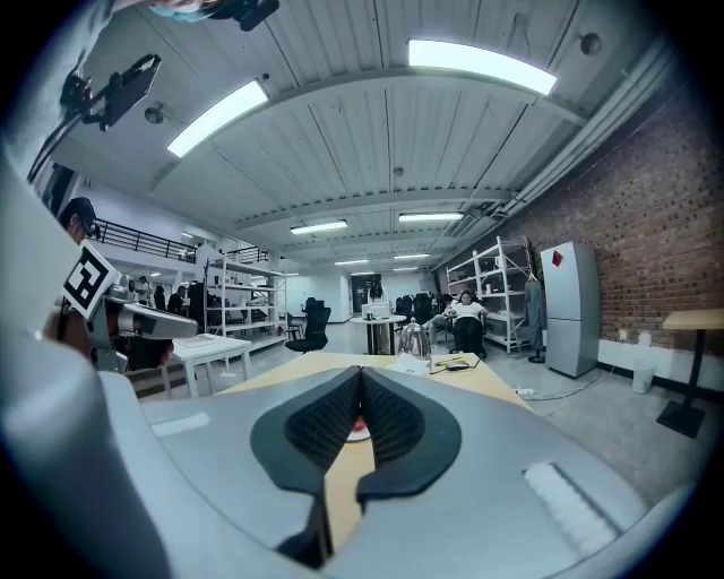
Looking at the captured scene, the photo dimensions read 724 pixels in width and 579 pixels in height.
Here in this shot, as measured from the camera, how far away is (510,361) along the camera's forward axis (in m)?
1.964

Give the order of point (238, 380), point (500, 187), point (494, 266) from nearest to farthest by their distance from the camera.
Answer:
1. point (238, 380)
2. point (500, 187)
3. point (494, 266)

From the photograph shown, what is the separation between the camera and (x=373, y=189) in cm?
259.4

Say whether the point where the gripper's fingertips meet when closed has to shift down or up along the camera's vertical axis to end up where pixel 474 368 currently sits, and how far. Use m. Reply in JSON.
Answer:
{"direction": "down", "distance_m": 0.315}

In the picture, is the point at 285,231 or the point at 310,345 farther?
the point at 285,231

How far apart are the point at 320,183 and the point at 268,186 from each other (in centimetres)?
82.1

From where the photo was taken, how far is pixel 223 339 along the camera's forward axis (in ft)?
4.070

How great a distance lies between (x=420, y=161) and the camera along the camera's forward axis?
1950 mm

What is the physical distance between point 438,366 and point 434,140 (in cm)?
232.6

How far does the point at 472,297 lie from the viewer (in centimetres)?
286.3

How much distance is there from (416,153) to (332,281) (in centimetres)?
431.3

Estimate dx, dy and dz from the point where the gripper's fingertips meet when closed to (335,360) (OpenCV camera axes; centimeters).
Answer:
(-14.3, 37.8, 79.5)

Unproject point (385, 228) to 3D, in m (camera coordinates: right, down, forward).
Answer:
(0.587, -1.390, 4.210)

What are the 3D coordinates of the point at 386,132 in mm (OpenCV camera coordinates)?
(269, -1680, 1526)

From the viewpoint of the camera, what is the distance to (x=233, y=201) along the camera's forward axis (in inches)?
95.95

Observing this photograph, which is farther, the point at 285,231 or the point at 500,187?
the point at 285,231

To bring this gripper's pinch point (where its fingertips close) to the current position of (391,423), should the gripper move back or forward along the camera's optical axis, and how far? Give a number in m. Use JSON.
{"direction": "back", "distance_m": 0.033}

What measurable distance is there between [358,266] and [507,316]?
4.238 m

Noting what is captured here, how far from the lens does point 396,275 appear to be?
5780mm

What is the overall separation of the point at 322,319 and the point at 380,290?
4.103ft

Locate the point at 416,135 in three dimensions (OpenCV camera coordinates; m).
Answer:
(0.625, -1.696, 1.535)

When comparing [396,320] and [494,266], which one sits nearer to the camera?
[396,320]

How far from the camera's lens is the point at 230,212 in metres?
2.709

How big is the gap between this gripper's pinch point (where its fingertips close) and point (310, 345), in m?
2.545

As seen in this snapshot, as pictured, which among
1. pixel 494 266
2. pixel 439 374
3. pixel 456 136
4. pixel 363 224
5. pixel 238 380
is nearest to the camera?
pixel 439 374

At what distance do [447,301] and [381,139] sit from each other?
3085mm

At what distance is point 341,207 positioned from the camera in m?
2.789
